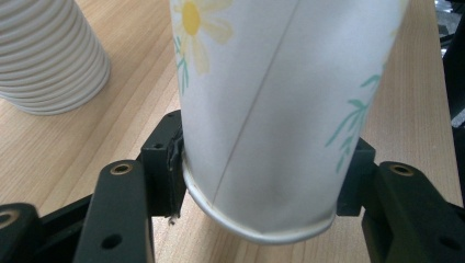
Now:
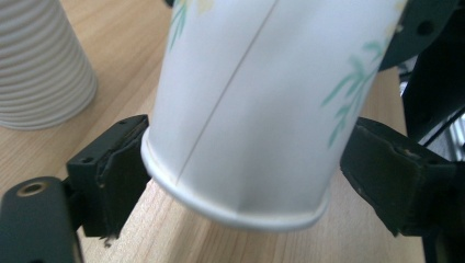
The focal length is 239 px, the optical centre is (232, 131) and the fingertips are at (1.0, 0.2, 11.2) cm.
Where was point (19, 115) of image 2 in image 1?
[37, 100]
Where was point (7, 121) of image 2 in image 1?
[26, 106]
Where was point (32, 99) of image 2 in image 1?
[47, 83]
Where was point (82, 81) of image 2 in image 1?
[95, 64]
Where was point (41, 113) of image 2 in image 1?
[58, 97]
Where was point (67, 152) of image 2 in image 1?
[85, 135]
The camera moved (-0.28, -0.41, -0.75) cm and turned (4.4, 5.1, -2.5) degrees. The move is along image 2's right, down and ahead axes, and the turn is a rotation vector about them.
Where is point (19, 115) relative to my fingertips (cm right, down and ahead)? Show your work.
Match in image 1: (37, 100)
Lens distortion: small
With the camera's turn undone = (37, 100) rotated by (-4.4, -5.1, 2.5) degrees = (2, 107)
Shift in x = 2 - 19 = -17 px
Pixels from centre = 2 - 232 = -230 px
Depth = (focal length × move right - pixels from centre × move ahead) / shift = (239 × (-0.28) - (-230) × (-0.75)) / (-17) = (-66.92 - 172.5) / (-17) = -239.42 / (-17) = 14.1 cm
Right of the camera = (x - centre x) × depth / focal length = (19 - 232) × 14.1 / 239 = -12.6 cm
Down from the camera = (y - centre y) × depth / focal length = (115 - 131) × 14.1 / 239 = -0.9 cm
Offset = (right, down, depth) - fingertips = (-12.6, -0.9, 14.1) - (1.0, 0.2, 11.2) = (-13.6, -1.1, 2.9) cm
Between the fingers? no
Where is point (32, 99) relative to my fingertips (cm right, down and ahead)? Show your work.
Match in image 1: (47, 83)
Lens distortion: small
With the camera's turn undone = (47, 83) rotated by (-4.4, -5.1, 2.5) degrees = (16, 90)
Shift in x = 16 - 32 = -16 px
Pixels from centre = 16 - 232 = -216 px
Depth = (focal length × move right - pixels from centre × move ahead) / shift = (239 × (-0.28) - (-216) × (-0.75)) / (-16) = (-66.92 - 162) / (-16) = -228.92 / (-16) = 14.3 cm
Right of the camera ≈ -12.1 cm
Down from the camera ≈ -2.0 cm
Offset = (right, down, depth) - fingertips = (-12.1, -2.0, 14.3) - (1.0, 0.2, 11.2) = (-13.1, -2.2, 3.1) cm
Between the fingers? no
